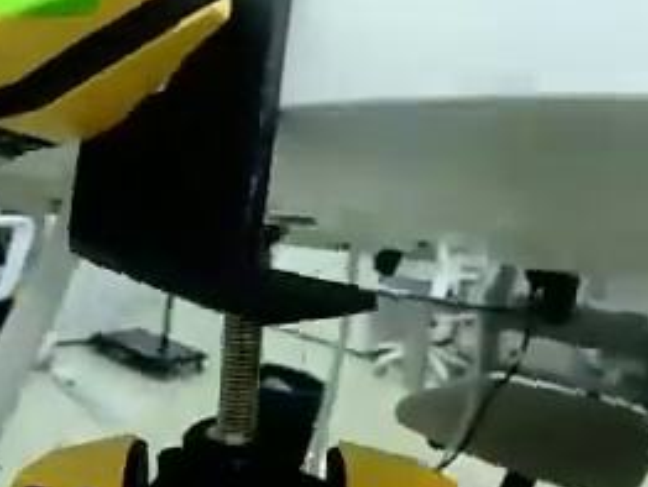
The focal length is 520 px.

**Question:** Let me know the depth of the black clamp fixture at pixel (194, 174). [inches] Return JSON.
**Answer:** {"value_in": 3}

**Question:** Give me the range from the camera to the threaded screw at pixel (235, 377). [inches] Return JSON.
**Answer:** {"value_in": 4}

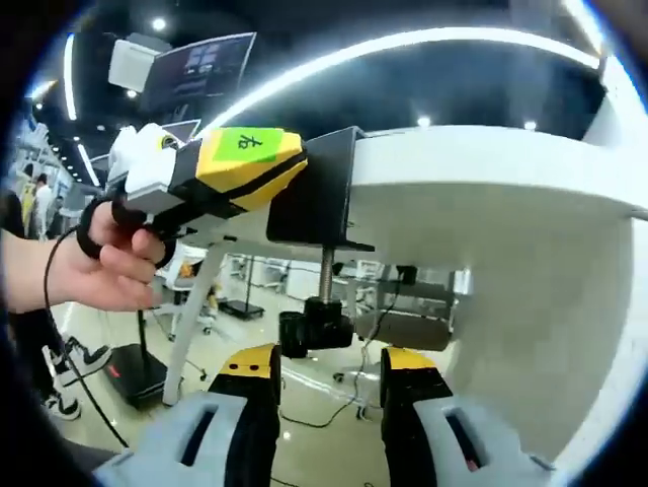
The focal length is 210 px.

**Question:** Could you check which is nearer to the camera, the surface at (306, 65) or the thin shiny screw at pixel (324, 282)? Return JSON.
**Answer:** {"value": "thin shiny screw at pixel (324, 282)"}

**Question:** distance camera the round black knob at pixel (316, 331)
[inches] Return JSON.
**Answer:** {"value_in": 4}

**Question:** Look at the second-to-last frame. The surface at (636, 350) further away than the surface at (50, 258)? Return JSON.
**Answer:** {"value": true}

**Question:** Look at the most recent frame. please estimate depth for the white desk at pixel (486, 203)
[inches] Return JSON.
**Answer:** {"value_in": 3}

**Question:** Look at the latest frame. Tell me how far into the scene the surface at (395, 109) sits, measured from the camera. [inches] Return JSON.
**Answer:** {"value_in": 100}

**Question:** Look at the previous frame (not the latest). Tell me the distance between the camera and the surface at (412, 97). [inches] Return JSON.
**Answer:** {"value_in": 2}

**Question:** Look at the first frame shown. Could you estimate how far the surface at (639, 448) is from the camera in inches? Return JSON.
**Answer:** {"value_in": 30}

